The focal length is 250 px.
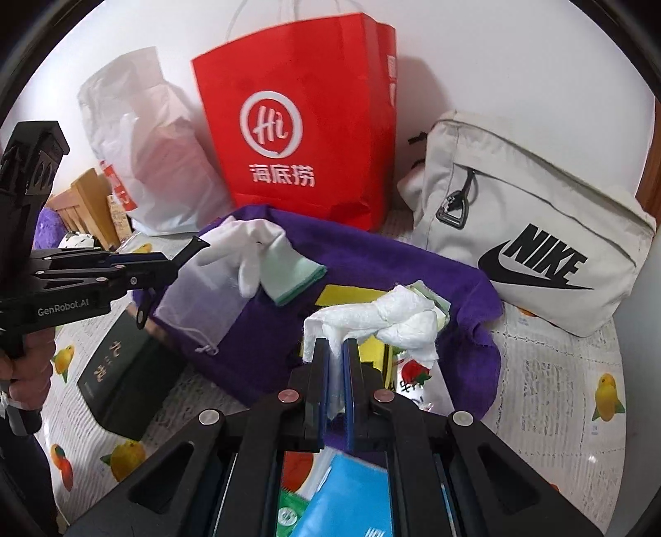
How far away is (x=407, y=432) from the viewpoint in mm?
56

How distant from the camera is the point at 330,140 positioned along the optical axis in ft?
0.76

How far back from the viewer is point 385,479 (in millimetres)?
111

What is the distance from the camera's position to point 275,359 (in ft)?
0.74

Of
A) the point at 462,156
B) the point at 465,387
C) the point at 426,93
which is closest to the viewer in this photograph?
the point at 465,387

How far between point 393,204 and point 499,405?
0.31m

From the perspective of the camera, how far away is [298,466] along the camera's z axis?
0.16m

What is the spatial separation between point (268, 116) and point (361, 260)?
0.20 meters

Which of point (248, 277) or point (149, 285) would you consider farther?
point (248, 277)

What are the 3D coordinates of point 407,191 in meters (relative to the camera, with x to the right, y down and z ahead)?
(0.086, -0.108, 0.287)

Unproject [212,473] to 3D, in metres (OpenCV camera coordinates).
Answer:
(-0.031, 0.048, 0.044)

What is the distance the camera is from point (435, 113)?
0.28m

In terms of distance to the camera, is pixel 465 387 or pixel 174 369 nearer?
pixel 465 387

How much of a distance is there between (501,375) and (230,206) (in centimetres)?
44.7

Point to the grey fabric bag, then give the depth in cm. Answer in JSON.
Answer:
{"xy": [533, 231], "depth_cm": 18.8}

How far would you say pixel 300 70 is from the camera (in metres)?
0.18

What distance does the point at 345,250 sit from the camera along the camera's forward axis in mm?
303

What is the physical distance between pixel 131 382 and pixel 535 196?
0.41 meters
